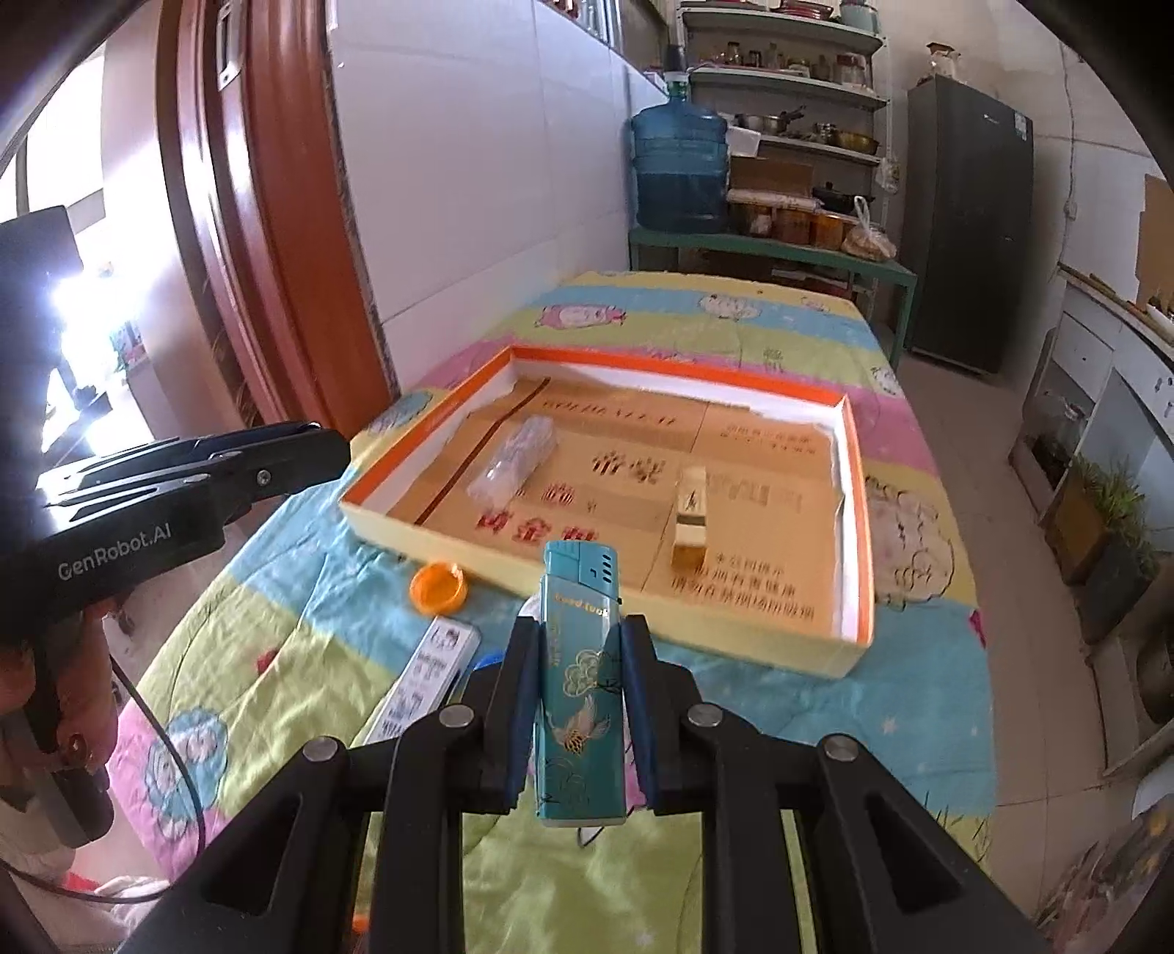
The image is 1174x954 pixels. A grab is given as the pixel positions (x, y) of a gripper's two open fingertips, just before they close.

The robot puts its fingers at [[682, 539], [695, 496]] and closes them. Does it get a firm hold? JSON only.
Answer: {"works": false, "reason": "too_narrow"}

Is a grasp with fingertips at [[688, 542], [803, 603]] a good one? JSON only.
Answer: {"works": false, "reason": "finger_hits_object"}

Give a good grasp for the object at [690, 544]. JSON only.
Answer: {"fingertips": [[657, 522], [721, 525]]}

